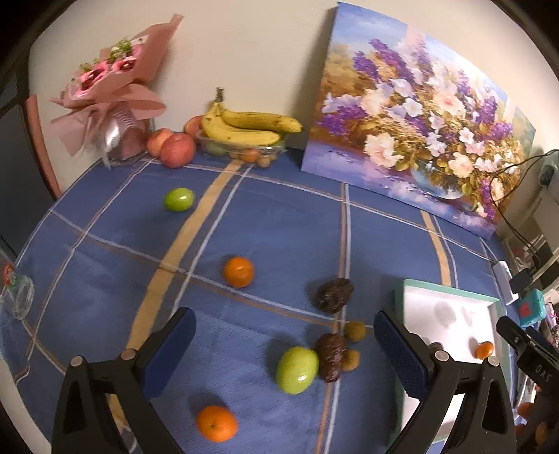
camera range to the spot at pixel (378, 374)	20.4 cm
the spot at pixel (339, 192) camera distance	39.7 cm
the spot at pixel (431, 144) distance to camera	32.6 cm
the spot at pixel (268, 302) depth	24.6 cm
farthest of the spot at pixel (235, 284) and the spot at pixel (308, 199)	The spot at pixel (308, 199)
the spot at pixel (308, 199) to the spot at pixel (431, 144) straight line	29.5 cm
